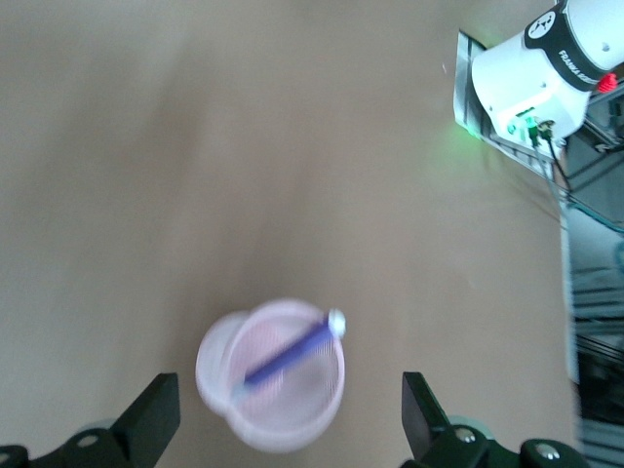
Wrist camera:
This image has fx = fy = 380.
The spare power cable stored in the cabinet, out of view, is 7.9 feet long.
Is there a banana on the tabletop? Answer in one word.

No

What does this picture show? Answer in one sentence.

A pale pink cup with a blue marker-like stick across it is on a tan tabletop, with black gripper fingers at the bottom and part of a white robot at the upper right.

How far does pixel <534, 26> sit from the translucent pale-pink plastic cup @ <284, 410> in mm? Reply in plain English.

Best guess: 566 mm.

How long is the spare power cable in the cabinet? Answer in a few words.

7.9 feet

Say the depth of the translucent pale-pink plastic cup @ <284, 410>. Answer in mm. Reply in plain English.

Depth: 257 mm.

